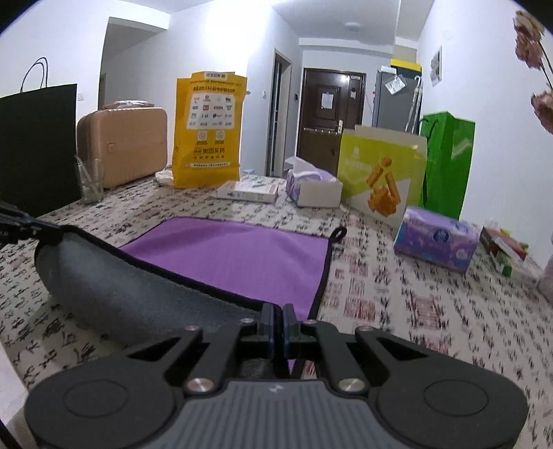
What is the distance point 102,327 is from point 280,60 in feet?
14.058

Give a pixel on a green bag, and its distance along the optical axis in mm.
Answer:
(446,159), 432 mm

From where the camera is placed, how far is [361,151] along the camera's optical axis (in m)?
0.516

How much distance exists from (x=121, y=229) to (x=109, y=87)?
4.423 metres

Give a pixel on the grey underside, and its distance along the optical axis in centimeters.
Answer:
(121, 293), 17.7 centimeters

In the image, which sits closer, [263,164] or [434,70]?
[434,70]

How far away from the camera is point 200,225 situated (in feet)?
1.331

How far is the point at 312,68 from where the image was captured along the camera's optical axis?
3928mm

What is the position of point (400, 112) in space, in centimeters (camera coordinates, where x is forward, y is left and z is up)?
(247.0, -145.6, 161.9)

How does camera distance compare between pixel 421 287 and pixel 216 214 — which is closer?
pixel 421 287

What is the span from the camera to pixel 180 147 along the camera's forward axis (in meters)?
0.586

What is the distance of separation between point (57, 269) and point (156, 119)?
0.692m

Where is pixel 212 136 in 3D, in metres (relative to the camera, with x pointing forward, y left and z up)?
(0.579, 0.161, 0.277)

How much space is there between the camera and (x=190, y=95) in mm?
521

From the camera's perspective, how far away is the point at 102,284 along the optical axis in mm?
181

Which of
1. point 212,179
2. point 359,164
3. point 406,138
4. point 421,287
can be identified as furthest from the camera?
point 212,179

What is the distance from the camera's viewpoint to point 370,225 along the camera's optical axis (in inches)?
19.24

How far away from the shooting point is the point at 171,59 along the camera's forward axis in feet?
8.241

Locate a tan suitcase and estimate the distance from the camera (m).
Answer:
(124,145), 0.598 m

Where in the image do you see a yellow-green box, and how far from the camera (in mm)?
(380,172), 485 mm

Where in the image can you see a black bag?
(34, 145)

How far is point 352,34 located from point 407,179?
430.2 centimetres
